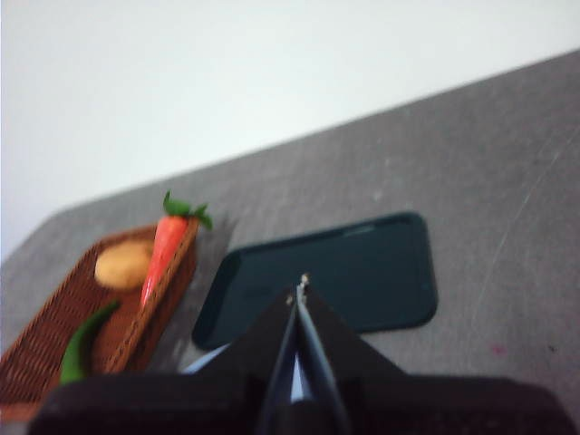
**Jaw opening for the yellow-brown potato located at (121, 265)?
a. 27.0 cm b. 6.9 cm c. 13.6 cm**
b.

